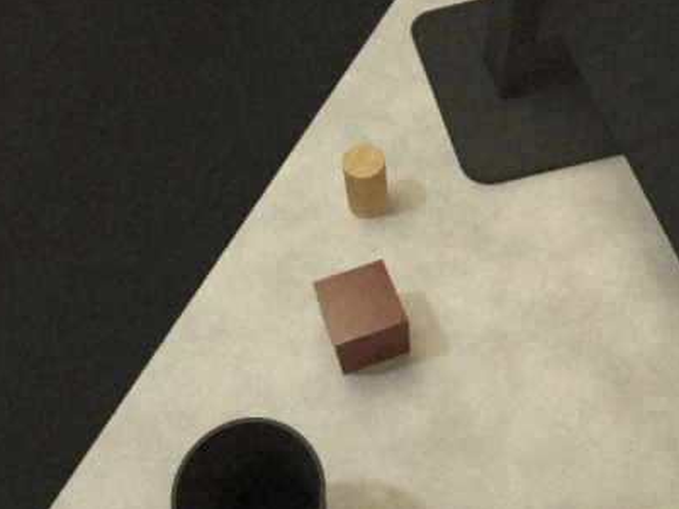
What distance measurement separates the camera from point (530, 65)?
65.4 cm

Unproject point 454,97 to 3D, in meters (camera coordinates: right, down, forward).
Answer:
(0.105, -0.144, 0.693)

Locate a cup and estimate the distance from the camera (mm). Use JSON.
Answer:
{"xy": [252, 501], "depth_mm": 518}

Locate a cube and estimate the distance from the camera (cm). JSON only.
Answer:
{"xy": [364, 316], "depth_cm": 53.4}

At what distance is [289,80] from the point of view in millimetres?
1084

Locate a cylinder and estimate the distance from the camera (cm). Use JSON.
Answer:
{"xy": [365, 180], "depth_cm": 59.8}

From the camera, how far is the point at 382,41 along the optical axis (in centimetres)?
75.4

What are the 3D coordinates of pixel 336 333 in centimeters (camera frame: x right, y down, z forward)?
(-0.2, 5.6, 52.9)

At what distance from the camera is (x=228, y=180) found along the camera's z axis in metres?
1.027

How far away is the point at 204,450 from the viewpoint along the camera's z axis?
1.444ft

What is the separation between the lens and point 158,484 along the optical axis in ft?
1.773

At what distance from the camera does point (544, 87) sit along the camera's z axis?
0.687m

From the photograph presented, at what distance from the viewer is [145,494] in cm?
53.8

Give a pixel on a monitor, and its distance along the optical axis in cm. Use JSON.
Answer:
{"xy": [662, 43], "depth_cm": 43.2}
